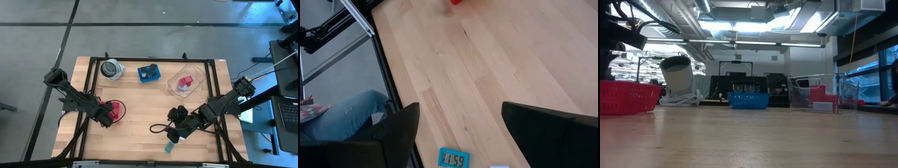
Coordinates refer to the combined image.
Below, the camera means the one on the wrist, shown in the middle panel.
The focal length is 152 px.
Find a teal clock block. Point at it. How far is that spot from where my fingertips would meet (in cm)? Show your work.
Where the fingertips would meet: at (463, 109), depth ≈ 10.9 cm
Teal clock block: at (454, 158), depth ≈ 31.0 cm
Ahead = object depth - fingertip depth = 31.0 - 10.9 = 20.1 cm
Right of the fingertips ≈ 0.2 cm
Down from the fingertips ≈ 13.5 cm
Straight-line distance = √(ahead² + right² + down²) = √(20.1² + 0.2² + 13.5²) = 24.2 cm
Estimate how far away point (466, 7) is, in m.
0.402
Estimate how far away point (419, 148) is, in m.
0.352
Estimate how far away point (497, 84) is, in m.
0.329
